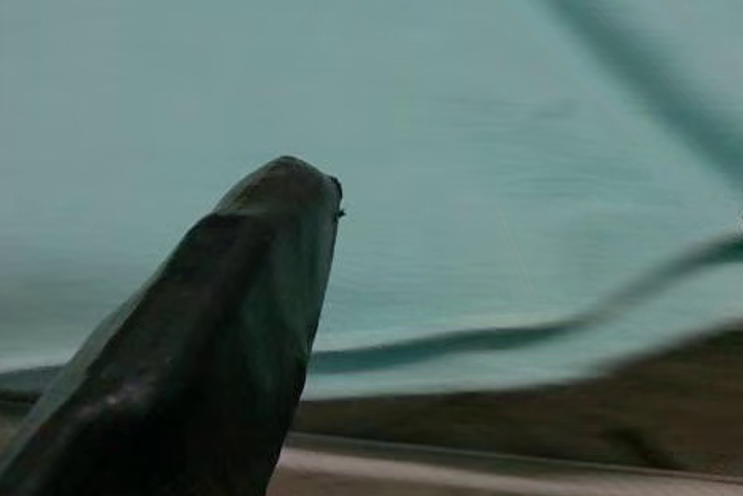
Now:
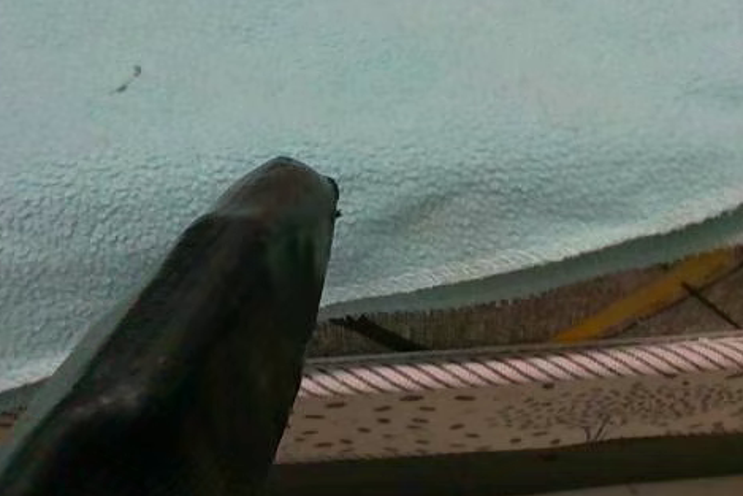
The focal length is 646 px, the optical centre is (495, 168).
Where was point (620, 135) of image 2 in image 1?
out of view
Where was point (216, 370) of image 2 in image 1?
on the gripper
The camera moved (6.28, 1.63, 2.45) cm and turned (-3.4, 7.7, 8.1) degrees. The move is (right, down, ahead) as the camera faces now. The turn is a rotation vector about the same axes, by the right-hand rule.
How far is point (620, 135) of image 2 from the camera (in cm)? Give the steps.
Match in image 1: out of view, so can't triangulate
Depth ≈ 17.8 cm
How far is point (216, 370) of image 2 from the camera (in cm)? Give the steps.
Match in image 1: it moves with the camera, so can't triangulate
Depth ≈ 6.1 cm
